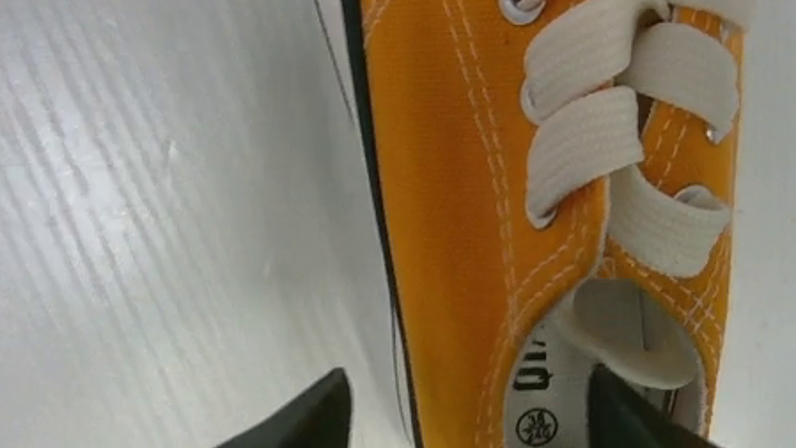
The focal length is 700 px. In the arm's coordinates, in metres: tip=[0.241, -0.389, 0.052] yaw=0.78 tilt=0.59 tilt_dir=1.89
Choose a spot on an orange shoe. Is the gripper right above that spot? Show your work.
Orange shoe: pixel (545, 16)
Going straight down, the gripper lands at: (463, 381)
Gap right in the image ≈ 0.010 m
Gap up in the image ≈ 0.072 m
Image right, in the arm's axes = (cos(yaw), sin(yaw)) = (cos(0.78), sin(0.78)) = (0.711, 0.703)
Image up, in the arm's axes = (-sin(yaw), cos(yaw)) = (-0.703, 0.711)
Move = gap right * image right + gap up * image up = 0.010 * (0.711, 0.703) + 0.072 * (-0.703, 0.711) = (-0.044, 0.058) m
Target = tip + move = (0.241, -0.389) + (-0.044, 0.058) = (0.197, -0.331) m
Distance to move = sqrt((-0.044)^2 + 0.058^2) = 0.073 m
Lined up (within 0.02 m)? 0.073 >= 0.02, so no
